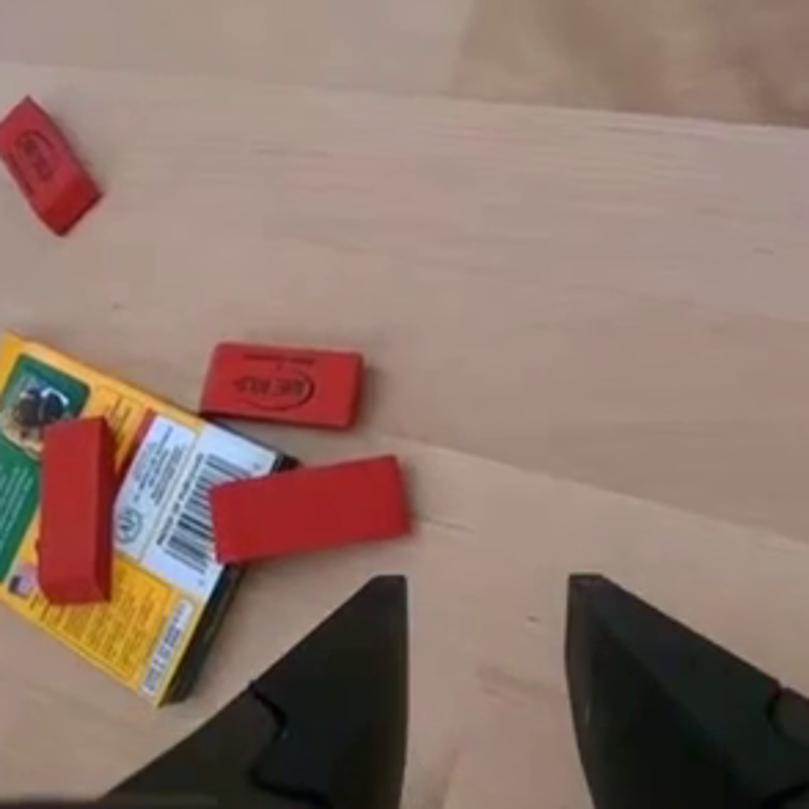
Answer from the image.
Teleop here, how wide is the small red eraser at (301, 510) so I can set the jaws, in inches? Number only. 0.8
real length of the small red eraser at (301, 510), in inches? Number only. 1.9
